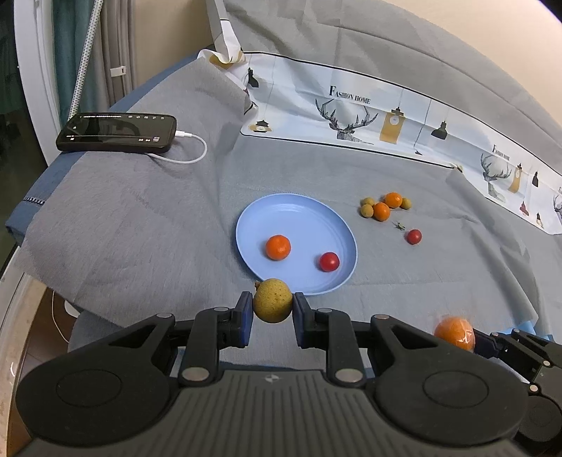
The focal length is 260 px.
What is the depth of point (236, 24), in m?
0.518
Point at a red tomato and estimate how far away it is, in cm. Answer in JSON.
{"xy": [328, 262], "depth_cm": 39.2}
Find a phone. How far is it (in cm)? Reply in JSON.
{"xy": [119, 132], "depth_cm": 26.9}
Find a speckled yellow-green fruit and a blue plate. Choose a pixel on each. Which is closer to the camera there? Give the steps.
Speckled yellow-green fruit: at (272, 297), depth ≈ 13.2 cm
Blue plate: at (315, 230), depth ≈ 44.8 cm
Compare the depths: 13.2 < 44.8
Closer: speckled yellow-green fruit
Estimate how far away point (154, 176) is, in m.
0.282
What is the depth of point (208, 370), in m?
0.062
